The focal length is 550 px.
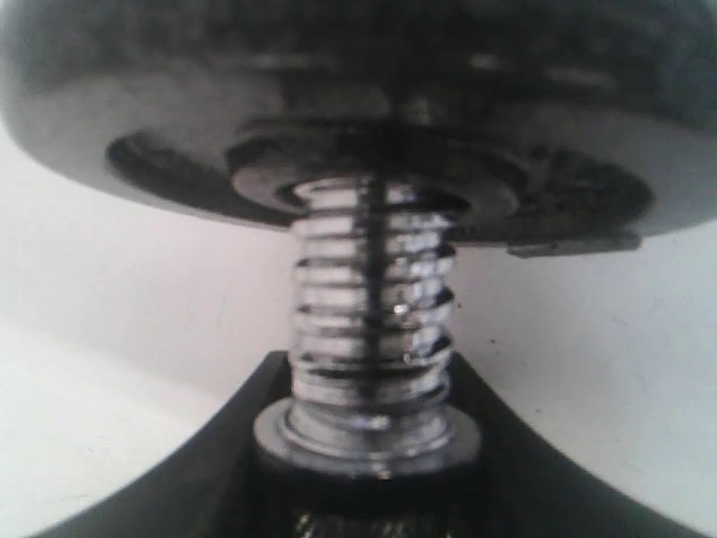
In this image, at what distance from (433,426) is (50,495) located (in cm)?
12.3

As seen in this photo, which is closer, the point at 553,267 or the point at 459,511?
the point at 459,511

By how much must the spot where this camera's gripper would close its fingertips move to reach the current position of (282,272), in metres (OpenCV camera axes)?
(-0.020, -0.025, 0.019)

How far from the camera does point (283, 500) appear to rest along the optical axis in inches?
2.59

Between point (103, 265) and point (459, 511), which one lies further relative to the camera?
point (103, 265)

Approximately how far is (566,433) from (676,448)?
0.026 meters

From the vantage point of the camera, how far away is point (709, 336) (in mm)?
132

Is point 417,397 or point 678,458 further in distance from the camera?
point 678,458

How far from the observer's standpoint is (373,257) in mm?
71

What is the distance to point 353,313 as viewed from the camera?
0.233 feet

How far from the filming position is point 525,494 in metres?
0.065

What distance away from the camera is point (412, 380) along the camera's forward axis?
72 millimetres

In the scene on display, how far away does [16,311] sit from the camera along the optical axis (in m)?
0.148

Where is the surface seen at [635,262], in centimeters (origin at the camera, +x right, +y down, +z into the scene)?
(6.6, 0.4, 13.2)

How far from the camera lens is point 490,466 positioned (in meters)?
0.069

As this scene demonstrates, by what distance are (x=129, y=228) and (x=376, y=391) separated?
9.7cm

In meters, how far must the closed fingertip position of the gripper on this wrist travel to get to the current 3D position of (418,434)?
0.049

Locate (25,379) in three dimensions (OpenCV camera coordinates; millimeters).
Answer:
(-88, 36, 147)

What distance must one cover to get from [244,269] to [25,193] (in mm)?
62

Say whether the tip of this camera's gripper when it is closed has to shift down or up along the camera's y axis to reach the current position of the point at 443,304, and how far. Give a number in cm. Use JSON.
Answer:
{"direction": "up", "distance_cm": 2.4}

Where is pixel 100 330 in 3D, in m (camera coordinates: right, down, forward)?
(-0.067, 0.022, 0.145)

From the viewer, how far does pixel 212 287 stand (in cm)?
14.2

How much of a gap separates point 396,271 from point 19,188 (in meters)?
0.121

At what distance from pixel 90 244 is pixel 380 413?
105 mm

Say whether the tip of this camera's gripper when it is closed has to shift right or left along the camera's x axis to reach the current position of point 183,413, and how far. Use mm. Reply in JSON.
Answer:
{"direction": "left", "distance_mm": 46}
